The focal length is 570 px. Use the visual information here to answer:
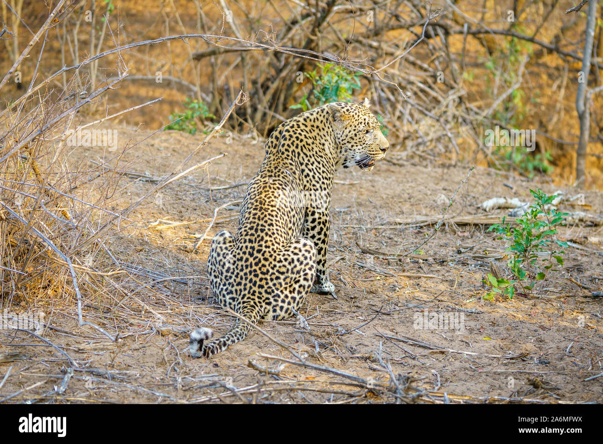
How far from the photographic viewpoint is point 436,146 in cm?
1092

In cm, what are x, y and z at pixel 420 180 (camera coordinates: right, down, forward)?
(189, -65, 910)

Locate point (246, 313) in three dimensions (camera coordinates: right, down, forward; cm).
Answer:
(-41, 68, 425)

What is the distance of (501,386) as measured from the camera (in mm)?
3745

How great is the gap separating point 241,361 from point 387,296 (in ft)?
6.24

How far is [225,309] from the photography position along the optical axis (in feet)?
14.1

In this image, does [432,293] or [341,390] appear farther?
[432,293]

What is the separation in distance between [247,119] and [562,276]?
6.78 metres

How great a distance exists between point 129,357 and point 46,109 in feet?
7.05

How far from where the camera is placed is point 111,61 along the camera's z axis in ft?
43.3

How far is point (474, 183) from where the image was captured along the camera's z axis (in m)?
9.23

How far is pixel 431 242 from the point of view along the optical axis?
670 cm

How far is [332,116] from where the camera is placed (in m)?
5.30

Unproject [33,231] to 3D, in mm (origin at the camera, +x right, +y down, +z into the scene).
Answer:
(-1832, 66, 3905)

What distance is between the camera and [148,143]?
8.86 meters

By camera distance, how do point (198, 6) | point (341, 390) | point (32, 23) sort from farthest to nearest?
point (32, 23) > point (198, 6) > point (341, 390)

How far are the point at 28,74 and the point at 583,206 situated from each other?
1159 centimetres

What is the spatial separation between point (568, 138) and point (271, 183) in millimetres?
11934

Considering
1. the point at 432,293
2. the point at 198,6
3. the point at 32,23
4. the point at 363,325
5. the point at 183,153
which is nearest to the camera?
the point at 363,325

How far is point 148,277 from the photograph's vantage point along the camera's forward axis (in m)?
4.94

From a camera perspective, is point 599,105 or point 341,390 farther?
point 599,105

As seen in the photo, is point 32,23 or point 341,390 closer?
point 341,390

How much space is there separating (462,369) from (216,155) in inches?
228
